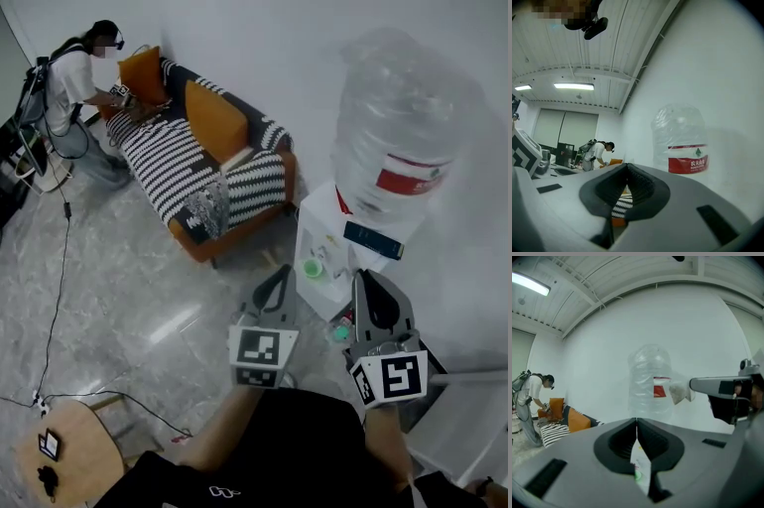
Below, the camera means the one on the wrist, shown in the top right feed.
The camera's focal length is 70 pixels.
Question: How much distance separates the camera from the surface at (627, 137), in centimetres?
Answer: 198

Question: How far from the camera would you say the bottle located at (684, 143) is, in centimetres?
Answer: 24

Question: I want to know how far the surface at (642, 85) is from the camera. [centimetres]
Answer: 147

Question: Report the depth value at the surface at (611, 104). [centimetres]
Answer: 296

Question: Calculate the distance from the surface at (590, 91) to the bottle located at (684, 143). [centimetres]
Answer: 283

